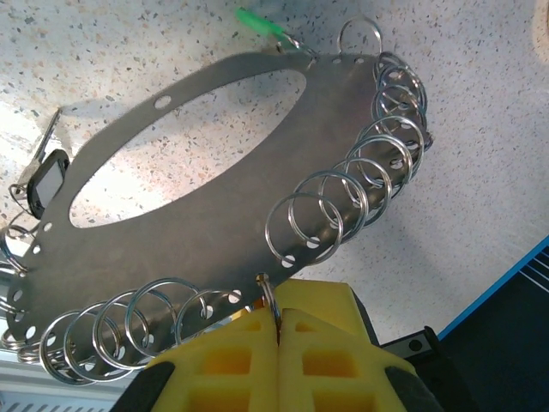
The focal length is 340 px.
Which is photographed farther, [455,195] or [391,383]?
[455,195]

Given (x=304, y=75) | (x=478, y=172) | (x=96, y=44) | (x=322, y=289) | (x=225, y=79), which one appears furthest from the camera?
(x=478, y=172)

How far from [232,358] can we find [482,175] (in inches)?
16.74

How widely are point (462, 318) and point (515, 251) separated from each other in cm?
18.0

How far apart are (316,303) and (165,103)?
0.156m

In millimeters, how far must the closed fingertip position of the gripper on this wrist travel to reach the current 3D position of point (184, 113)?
161

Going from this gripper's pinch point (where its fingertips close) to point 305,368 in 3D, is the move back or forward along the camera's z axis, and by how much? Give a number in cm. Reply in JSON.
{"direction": "back", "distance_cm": 2.5}

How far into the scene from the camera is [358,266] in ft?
1.277

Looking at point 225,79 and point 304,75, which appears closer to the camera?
point 225,79

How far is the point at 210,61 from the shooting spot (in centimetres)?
20.2

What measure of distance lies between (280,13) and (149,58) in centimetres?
8.4

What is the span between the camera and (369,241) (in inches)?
14.64

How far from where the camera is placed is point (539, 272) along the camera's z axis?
639mm

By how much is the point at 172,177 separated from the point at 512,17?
12.39 inches

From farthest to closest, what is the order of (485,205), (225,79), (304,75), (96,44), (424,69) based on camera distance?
(485,205) → (424,69) → (304,75) → (225,79) → (96,44)

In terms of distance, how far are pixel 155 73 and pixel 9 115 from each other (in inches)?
3.10

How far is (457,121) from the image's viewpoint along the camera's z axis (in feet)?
1.074

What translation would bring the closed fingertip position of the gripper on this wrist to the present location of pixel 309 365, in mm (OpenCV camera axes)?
(6, -1, -23)

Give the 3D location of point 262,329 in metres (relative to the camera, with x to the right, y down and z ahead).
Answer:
(-0.003, 0.029, 0.078)

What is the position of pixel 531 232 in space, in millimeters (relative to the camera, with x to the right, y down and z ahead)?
(436, 45, 561)

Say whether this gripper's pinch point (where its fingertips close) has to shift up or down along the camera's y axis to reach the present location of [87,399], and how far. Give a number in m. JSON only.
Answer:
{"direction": "down", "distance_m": 0.152}

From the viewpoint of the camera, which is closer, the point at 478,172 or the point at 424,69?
the point at 424,69

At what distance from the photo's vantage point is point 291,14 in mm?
207

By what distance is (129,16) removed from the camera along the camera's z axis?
17.3cm

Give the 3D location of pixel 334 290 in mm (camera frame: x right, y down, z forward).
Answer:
(20, 29, 112)

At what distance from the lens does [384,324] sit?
0.507 meters

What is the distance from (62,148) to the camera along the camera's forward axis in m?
0.192
